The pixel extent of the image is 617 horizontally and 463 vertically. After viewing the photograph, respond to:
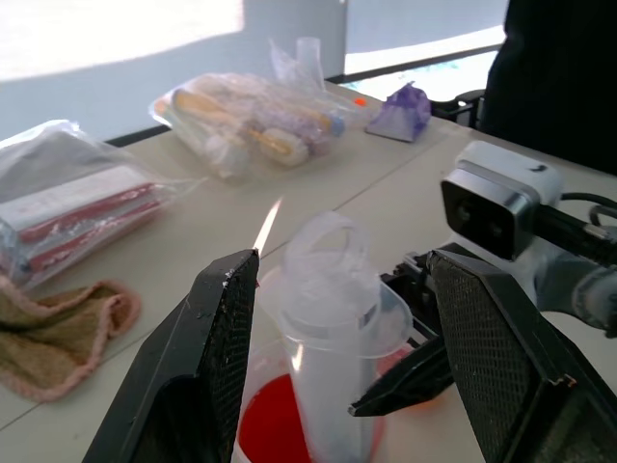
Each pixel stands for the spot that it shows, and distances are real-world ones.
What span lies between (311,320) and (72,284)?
39.4cm

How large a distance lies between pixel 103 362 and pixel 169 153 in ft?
1.28

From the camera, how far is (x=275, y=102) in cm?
63.9

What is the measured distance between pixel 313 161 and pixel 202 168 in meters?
0.18

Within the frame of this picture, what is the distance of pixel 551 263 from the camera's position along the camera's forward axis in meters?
0.23

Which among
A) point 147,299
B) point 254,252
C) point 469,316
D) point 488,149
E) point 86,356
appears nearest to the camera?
point 469,316

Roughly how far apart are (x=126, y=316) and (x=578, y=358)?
1.318 feet

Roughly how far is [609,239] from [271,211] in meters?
0.42

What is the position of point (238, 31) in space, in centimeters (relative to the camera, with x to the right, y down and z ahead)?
(-16.3, -47.5, 88.6)

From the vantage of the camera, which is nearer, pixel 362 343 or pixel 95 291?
pixel 362 343

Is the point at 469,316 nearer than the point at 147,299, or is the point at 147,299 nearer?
the point at 469,316

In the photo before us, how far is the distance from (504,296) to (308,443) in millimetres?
147

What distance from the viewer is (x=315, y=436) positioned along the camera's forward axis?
6.75 inches

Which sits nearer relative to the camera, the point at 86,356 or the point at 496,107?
the point at 86,356

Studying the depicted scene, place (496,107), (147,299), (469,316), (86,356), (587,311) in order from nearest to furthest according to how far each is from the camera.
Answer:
1. (469,316)
2. (587,311)
3. (86,356)
4. (147,299)
5. (496,107)

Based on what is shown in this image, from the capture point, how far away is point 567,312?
0.26 meters

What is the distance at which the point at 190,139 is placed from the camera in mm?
604

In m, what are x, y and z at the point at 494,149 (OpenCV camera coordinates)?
(0.092, -0.042, 0.186)

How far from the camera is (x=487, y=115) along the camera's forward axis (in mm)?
787

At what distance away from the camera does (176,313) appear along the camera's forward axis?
7.1cm

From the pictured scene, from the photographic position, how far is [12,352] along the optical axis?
0.33 metres

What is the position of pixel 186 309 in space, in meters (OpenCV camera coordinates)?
(-0.023, 0.014, 0.071)

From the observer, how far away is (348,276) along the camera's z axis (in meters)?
0.13
